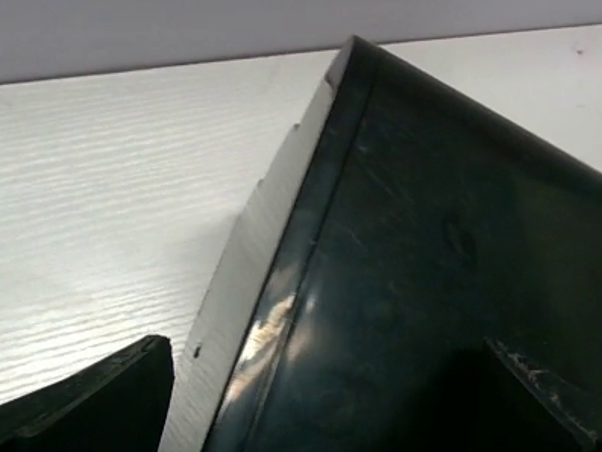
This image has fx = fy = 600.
**Question:** how about pixel (510, 185), is it farther than 26 cm from the camera
**Answer:** No.

**Question:** I'd like to know the distance between pixel (510, 185) and pixel (196, 313). Round it.
**Answer:** Approx. 19 cm.

**Question:** between pixel (563, 128) and pixel (279, 401) which is further from camera
**Answer:** Pixel (563, 128).

**Question:** Is the gap between the camera and pixel (196, 313) smaller than 53 cm?
**Answer:** Yes.

**Question:** In this picture, how far from the camera is pixel (581, 153)? Round it.
**Answer:** Approx. 43 cm.

**Question:** Of the two, pixel (122, 367) and pixel (442, 113), which is closest to the camera?
**Answer:** Pixel (122, 367).

